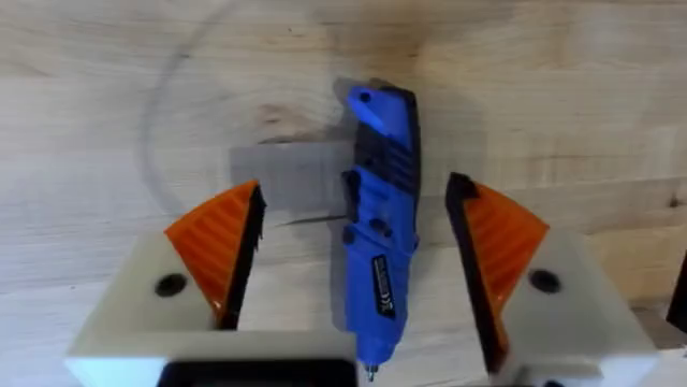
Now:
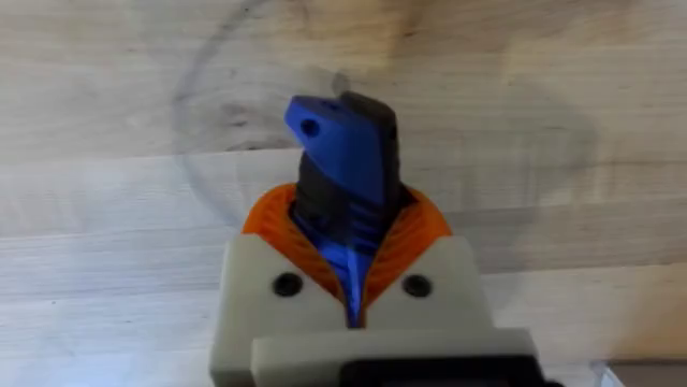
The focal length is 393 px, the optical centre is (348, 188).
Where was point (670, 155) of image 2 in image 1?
[591, 151]
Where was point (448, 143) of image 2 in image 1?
[438, 140]
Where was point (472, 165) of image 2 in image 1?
[456, 157]
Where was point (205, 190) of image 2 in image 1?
[239, 178]
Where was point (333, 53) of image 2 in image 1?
[354, 66]
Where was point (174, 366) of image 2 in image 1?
hidden
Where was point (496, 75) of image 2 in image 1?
[474, 89]
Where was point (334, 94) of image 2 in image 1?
hidden
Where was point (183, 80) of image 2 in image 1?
[228, 83]
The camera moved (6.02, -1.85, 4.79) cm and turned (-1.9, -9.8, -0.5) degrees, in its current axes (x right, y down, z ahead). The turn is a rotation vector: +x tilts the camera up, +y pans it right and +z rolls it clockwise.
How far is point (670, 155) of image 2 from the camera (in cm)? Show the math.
Match in image 1: (591, 151)
Lens distortion: small
With the camera's turn undone = (591, 151) rotated by (1.9, 9.8, 0.5) degrees = (698, 135)
Shift in x = 698 − 670 = 28 px
Pixels from centre = 698 − 348 = 350 px
Depth = (focal length × move right − pixels from centre × move ahead) ÷ shift = (393 × 6.02 − 350 × 4.79) ÷ 28 = (2365.86 − 1676.5) ÷ 28 = 689.36 ÷ 28 = 24.6 cm
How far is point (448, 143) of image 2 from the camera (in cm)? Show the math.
Match in image 1: (438, 140)
Lens distortion: small
With the camera's turn undone = (438, 140) rotated by (1.9, 9.8, 0.5) degrees = (514, 125)
Shift in x = 514 − 448 = 66 px
Pixels from centre = 514 − 348 = 166 px
Depth = (focal length × move right − pixels from centre × move ahead) ÷ shift = (393 × 6.02 − 166 × 4.79) ÷ 66 = (2365.86 − 795.14) ÷ 66 = 1570.72 ÷ 66 = 23.8 cm
